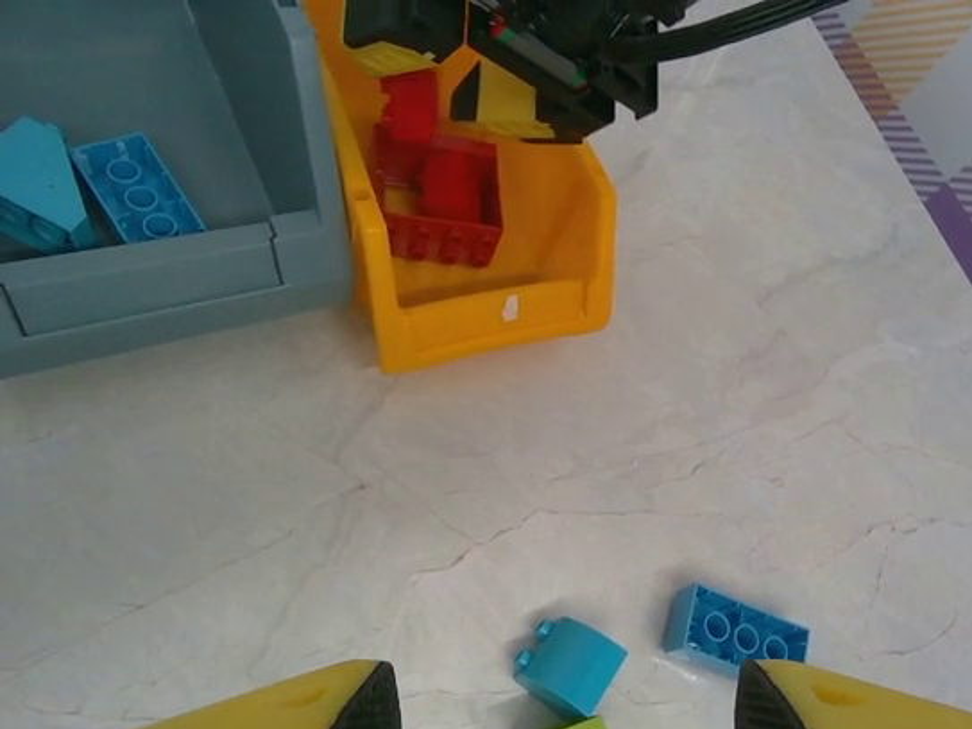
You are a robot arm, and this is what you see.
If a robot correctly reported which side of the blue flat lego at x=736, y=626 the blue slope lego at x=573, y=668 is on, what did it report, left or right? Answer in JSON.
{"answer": "left"}
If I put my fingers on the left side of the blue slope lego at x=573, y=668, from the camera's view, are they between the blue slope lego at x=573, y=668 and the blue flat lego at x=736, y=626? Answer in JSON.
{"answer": "no"}
